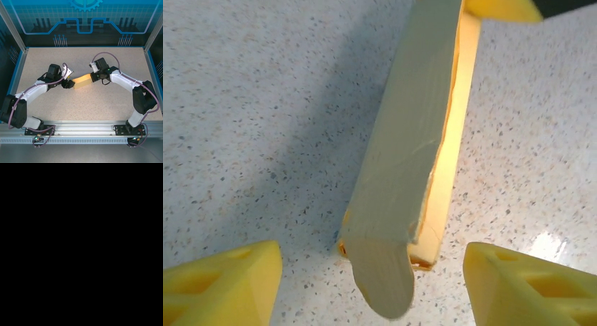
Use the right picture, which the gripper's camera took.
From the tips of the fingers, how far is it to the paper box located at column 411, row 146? 4.6 cm.
